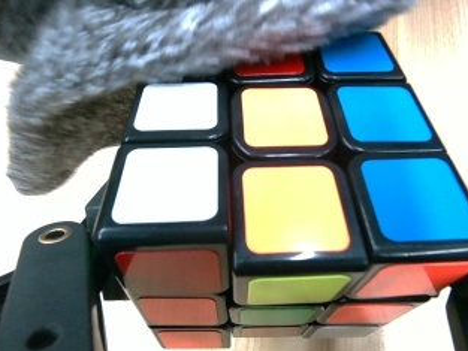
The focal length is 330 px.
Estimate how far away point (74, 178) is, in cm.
16.8
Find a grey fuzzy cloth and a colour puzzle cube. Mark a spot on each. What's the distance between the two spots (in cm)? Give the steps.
Grey fuzzy cloth: pixel (90, 47), depth ≈ 8.0 cm
Colour puzzle cube: pixel (290, 224), depth ≈ 5.8 cm
Gap in the image plane ≈ 6.2 cm
Depth gap = 8.0 − 5.8 = 2.2 cm
Straight-line distance = √(gap in the image plane² + depth gap²) = √(6.2² + 2.2²) = 6.6 cm
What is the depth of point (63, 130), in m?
0.099
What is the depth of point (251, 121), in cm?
7.1
